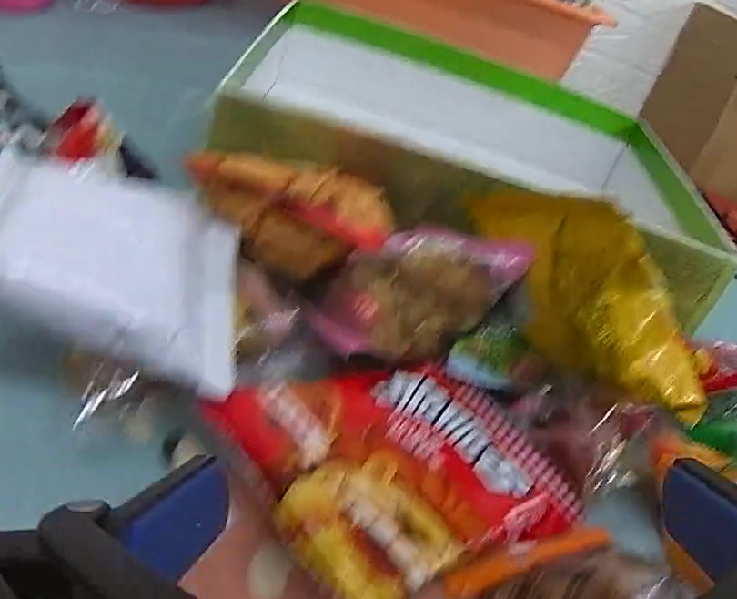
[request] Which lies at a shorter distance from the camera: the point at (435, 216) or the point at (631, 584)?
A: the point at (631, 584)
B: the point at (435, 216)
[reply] A: the point at (631, 584)
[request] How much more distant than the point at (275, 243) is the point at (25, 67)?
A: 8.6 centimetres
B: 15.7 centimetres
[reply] B: 15.7 centimetres
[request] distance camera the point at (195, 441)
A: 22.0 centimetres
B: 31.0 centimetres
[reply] A: 22.0 centimetres
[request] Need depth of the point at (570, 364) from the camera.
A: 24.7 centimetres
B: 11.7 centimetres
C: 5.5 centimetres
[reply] A: 24.7 centimetres
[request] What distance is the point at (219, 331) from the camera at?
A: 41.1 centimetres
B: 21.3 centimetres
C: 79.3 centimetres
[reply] B: 21.3 centimetres
